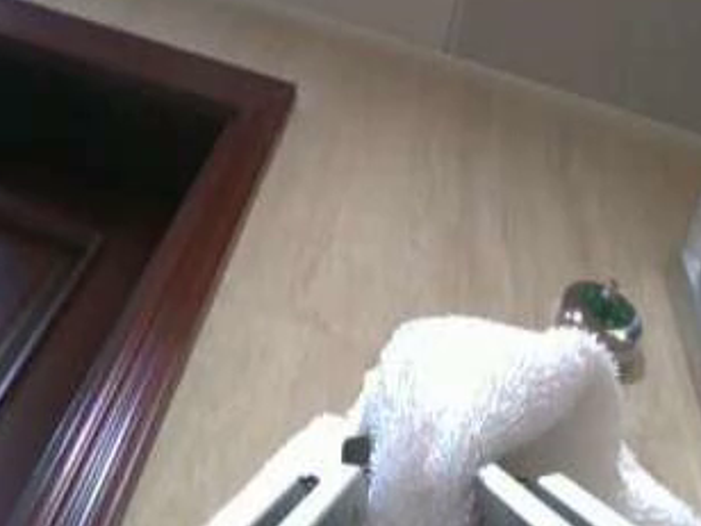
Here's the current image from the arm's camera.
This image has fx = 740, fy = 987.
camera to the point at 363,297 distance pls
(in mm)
804mm

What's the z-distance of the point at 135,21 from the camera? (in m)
1.145m

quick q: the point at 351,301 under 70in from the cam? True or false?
true

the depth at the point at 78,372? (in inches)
31.8in

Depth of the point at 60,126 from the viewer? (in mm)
1031mm

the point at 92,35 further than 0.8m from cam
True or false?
true

